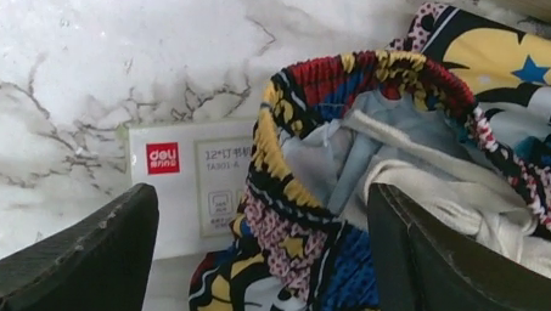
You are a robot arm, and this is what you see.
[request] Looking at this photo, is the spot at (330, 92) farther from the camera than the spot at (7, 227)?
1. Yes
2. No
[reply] 2
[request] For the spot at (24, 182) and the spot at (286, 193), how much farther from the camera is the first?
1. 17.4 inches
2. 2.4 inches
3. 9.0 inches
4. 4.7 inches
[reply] 2
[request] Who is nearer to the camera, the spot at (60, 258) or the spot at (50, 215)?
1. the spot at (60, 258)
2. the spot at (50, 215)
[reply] 1
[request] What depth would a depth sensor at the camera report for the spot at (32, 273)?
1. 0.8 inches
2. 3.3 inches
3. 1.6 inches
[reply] 2
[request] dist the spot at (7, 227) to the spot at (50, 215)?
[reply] 0.7 inches
